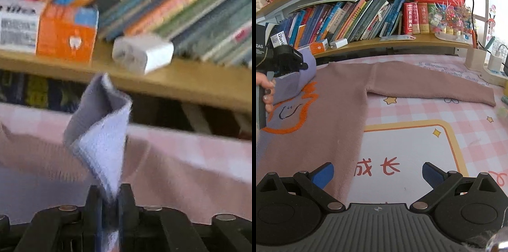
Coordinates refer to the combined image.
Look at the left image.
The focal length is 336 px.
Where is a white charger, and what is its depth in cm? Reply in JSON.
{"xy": [143, 52], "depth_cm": 32.3}
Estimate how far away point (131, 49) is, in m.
0.331
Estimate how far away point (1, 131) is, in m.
0.269
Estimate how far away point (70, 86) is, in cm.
47.5
